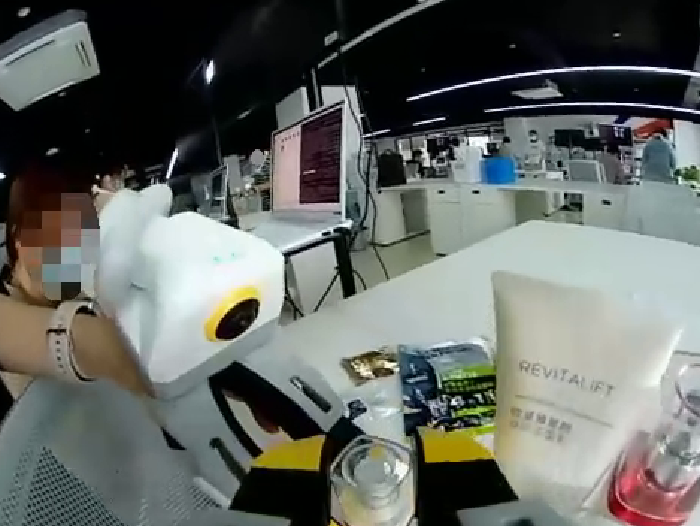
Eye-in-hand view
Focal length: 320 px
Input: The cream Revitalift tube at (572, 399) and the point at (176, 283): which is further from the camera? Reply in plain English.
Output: The point at (176, 283) lies farther out.
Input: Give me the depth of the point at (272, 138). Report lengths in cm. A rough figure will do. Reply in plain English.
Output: 79 centimeters.
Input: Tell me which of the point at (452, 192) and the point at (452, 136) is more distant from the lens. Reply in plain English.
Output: The point at (452, 136) is more distant.
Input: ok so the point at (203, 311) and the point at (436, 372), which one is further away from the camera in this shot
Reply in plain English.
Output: The point at (436, 372), I'd say.
